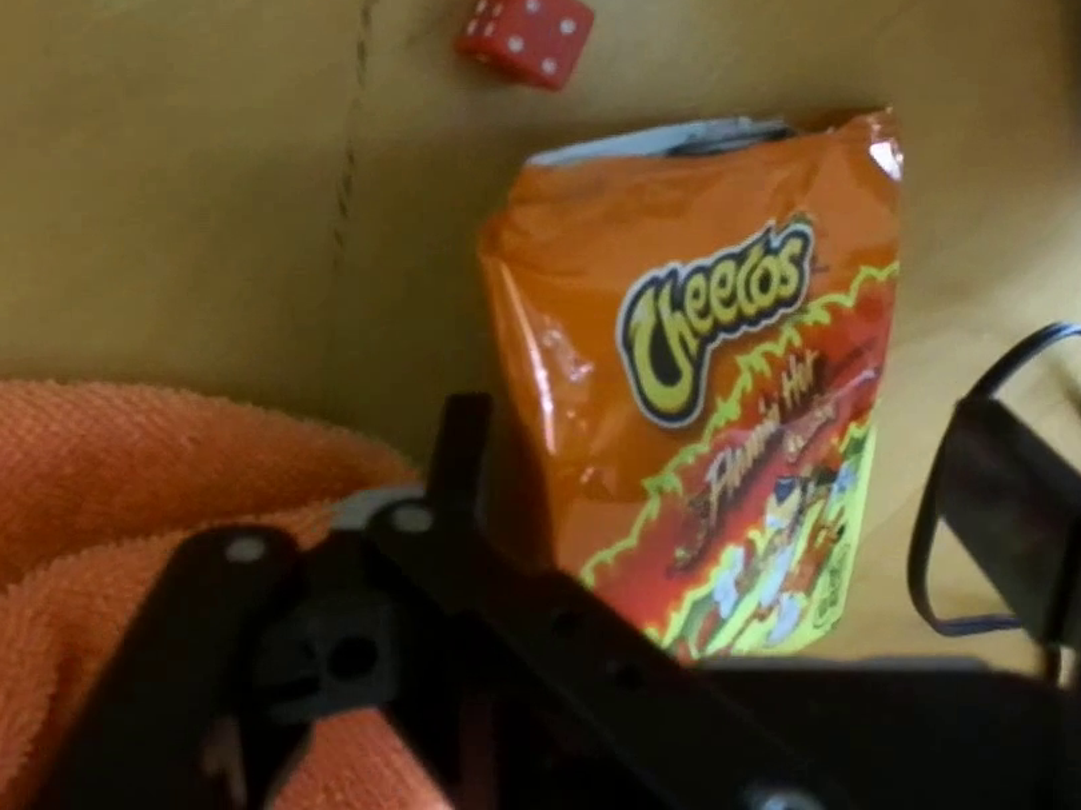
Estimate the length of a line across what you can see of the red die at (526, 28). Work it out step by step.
Physical size ≈ 1.9 cm
Edges: (473, 6), (582, 51)
Size in the image = √((582 - 473)² + (51 - 6)²) = 118 px
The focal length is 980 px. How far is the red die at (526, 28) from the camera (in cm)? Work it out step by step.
Depth = focal length · physical size / size in the image = 980 · 1.9 / 118 = 15.8 cm
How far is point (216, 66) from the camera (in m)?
0.15
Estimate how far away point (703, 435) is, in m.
0.17
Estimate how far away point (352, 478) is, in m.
0.16
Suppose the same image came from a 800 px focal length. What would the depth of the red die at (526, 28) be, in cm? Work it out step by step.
Depth = focal length · physical size / size in the image = 800 · 1.9 / 118 = 12.9 cm
